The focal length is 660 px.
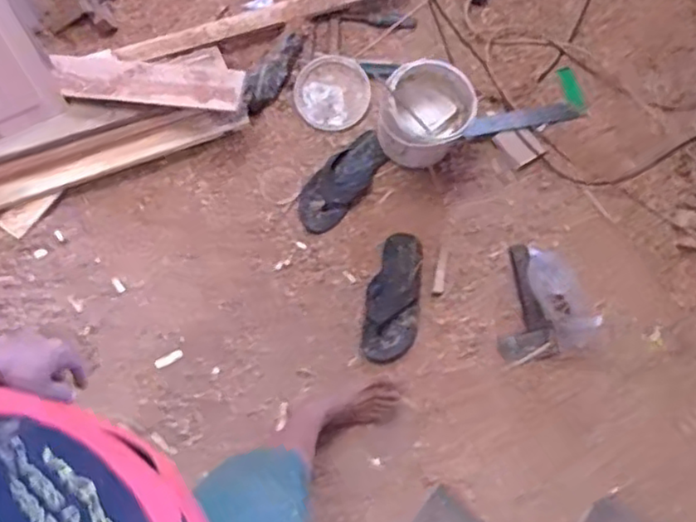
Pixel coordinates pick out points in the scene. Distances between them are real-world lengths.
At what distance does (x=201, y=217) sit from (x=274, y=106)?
0.34 m

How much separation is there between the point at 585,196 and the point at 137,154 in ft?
3.61

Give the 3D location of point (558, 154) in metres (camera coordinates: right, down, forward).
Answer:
(0.528, -0.270, 1.658)

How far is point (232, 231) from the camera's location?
1.56 metres

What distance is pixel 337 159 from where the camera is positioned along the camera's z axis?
1612mm

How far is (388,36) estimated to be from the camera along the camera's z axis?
5.562 feet

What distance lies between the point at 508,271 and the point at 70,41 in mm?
1265

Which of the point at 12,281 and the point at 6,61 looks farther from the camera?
the point at 12,281

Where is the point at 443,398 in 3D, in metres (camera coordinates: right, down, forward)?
(0.208, 0.298, 1.485)

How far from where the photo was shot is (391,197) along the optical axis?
5.245 ft

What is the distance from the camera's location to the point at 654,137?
5.474ft

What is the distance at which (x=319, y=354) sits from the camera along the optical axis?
1.50m

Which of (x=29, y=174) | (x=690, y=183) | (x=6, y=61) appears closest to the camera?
(x=6, y=61)

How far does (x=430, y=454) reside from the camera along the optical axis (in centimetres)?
146.0

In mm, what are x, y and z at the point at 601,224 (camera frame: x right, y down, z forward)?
(616, -93, 1629)

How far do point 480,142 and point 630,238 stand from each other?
43.2 centimetres

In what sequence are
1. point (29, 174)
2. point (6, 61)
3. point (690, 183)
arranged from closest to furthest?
point (6, 61) < point (29, 174) < point (690, 183)

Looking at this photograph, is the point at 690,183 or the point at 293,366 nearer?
the point at 293,366

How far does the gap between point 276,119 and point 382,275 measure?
0.48 m

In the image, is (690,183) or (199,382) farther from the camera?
(690,183)

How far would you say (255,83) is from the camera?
163.4 cm

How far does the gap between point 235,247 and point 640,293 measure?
96.3 centimetres

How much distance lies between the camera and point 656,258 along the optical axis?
1.62m
